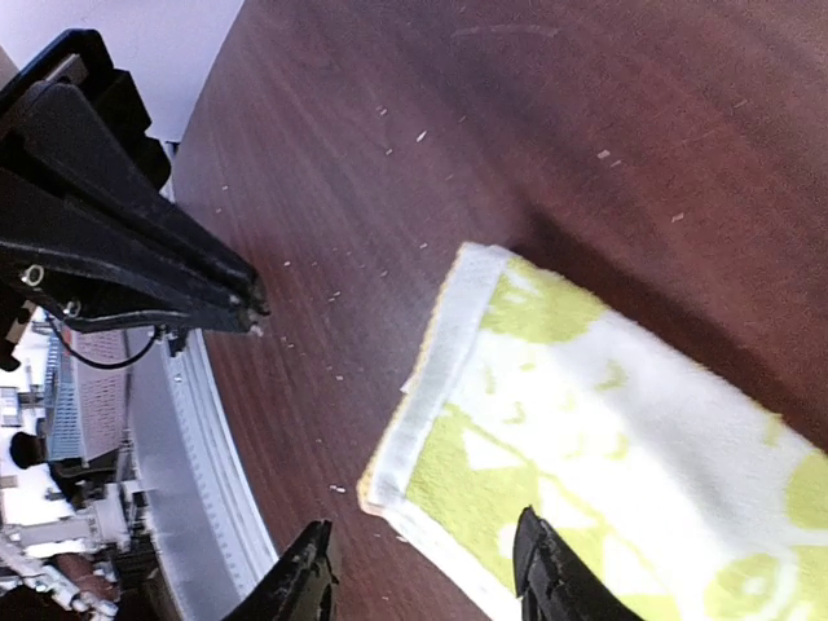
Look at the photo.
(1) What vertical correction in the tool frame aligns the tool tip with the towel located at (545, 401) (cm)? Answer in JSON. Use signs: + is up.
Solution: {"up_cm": 0.7}
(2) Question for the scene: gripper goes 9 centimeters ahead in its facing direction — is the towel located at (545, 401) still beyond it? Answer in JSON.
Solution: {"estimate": false}
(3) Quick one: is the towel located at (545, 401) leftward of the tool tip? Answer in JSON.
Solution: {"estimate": false}
